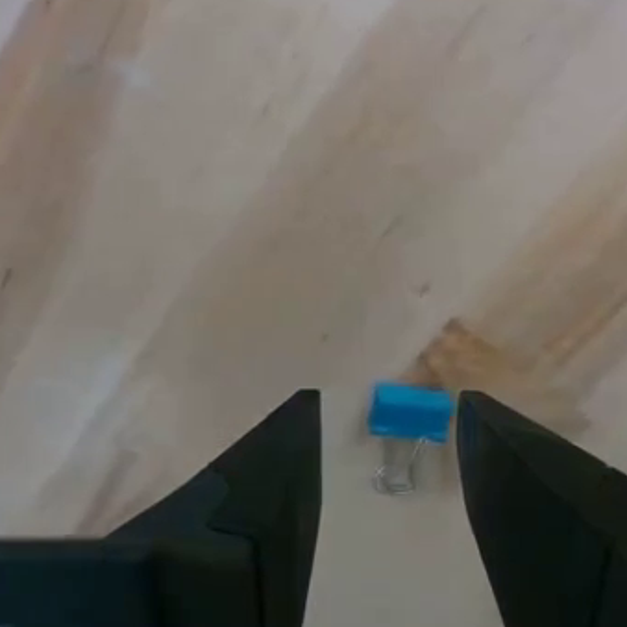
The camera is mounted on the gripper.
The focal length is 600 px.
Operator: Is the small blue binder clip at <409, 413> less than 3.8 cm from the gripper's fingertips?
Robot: Yes.
